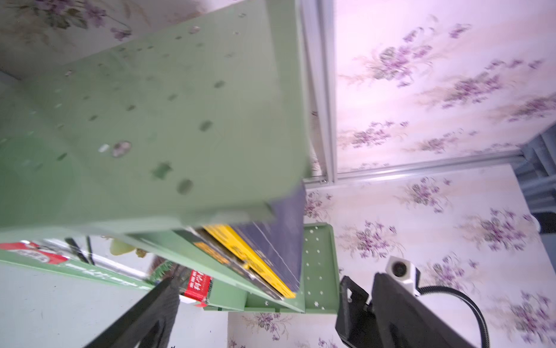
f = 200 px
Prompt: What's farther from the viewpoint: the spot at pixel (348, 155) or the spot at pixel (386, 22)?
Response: The spot at pixel (348, 155).

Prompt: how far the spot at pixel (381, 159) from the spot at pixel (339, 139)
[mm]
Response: 204 millimetres.

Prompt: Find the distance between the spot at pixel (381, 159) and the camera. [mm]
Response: 649 millimetres.

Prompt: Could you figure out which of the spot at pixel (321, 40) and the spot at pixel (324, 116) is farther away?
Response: The spot at pixel (324, 116).

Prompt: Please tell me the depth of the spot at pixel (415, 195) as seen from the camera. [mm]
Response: 679 millimetres.

